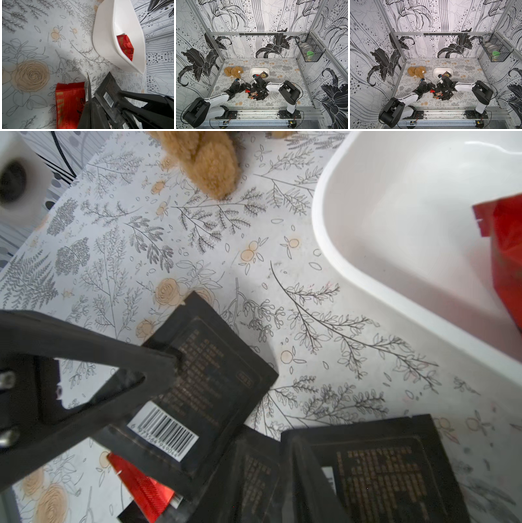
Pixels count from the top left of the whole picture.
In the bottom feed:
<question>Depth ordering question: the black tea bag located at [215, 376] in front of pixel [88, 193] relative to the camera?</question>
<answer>yes</answer>
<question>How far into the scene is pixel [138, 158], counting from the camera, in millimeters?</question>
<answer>311</answer>
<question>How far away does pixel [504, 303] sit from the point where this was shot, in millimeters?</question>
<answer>115</answer>
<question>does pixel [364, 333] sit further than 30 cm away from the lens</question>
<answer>no</answer>
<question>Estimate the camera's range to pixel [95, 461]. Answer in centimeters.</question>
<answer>19.2</answer>
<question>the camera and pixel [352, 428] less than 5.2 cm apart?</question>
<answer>no</answer>
